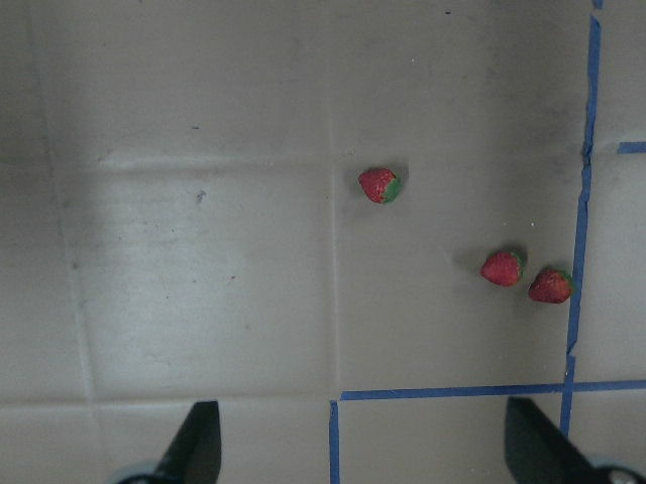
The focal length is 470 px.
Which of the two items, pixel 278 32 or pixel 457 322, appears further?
pixel 457 322

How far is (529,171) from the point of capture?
43.1 centimetres

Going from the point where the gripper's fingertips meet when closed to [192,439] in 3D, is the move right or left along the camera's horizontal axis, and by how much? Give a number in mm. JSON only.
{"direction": "left", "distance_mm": 47}

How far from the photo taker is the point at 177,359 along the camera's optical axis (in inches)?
18.47

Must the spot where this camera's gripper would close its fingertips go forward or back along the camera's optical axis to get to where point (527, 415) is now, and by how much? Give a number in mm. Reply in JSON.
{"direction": "back", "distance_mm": 29}

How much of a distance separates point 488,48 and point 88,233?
39.9 cm

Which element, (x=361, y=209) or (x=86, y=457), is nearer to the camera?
(x=361, y=209)

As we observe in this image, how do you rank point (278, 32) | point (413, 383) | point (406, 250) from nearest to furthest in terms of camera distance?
point (278, 32), point (406, 250), point (413, 383)

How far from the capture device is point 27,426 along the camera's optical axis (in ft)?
1.591

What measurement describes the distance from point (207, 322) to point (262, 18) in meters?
0.283

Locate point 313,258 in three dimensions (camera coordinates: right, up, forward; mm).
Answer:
(-10, -14, 447)

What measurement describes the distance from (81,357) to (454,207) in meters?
0.395

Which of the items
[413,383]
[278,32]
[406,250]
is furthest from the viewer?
[413,383]

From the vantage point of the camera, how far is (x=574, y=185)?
1.423 feet

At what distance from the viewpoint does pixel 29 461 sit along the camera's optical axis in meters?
0.494

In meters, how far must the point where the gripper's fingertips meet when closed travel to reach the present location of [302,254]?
0.292

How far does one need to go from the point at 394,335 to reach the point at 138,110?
1.044 feet

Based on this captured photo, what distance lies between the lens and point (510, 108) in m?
0.418

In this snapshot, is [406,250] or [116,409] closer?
[406,250]

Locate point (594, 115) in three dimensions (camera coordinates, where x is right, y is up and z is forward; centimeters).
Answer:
(24.2, 11.5, 42.0)

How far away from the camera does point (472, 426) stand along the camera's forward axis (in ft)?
1.607

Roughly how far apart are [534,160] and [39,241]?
0.467m

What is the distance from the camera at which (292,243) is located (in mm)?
444

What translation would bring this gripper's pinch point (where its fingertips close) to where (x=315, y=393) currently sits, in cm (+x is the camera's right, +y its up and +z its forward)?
(-2.1, -9.6, 31.9)

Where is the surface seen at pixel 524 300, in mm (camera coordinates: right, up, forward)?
(196, -56, 459)

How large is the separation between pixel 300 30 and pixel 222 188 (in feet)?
0.504

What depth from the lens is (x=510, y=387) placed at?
1.576 feet
